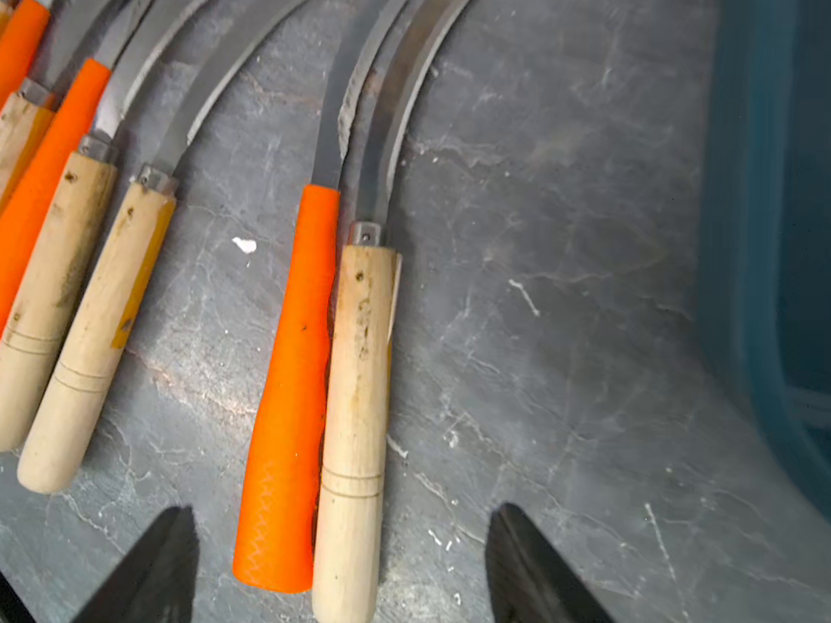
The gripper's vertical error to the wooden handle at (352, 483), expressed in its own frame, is 2.6 inches down.
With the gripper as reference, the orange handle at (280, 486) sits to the left.
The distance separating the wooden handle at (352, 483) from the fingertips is 3.7 inches.
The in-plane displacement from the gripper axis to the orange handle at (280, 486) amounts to 0.9 inches to the left and 3.0 inches down.
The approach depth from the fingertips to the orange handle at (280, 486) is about 2.9 inches.
